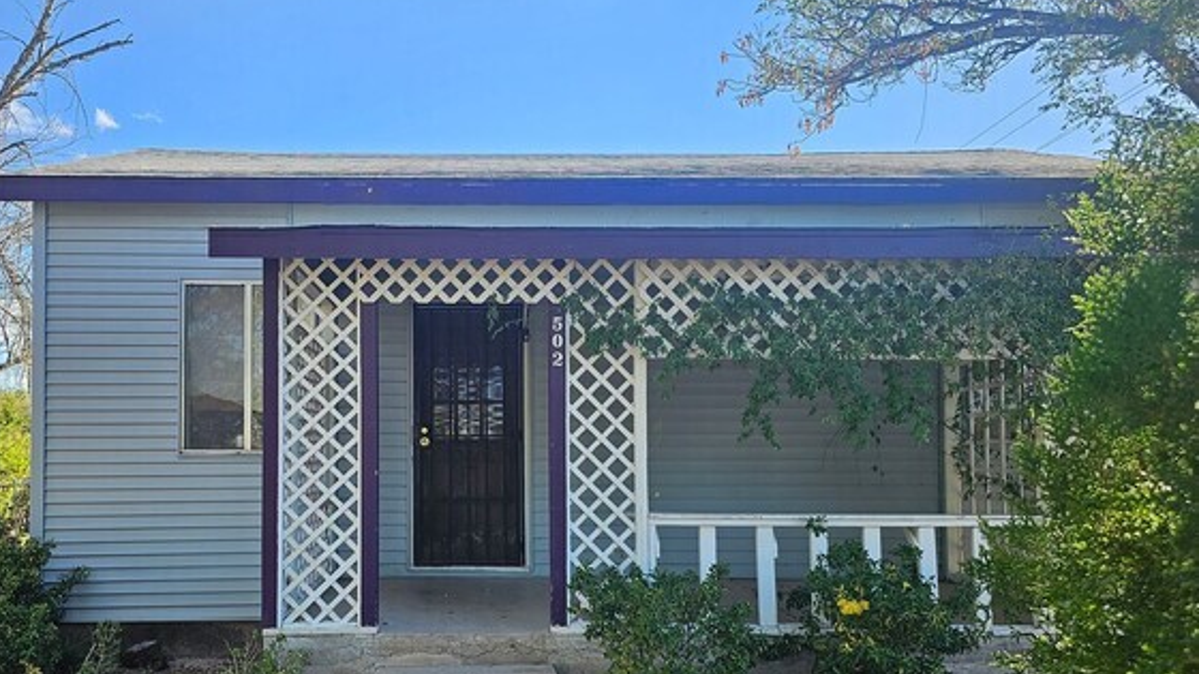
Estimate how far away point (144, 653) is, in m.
5.691
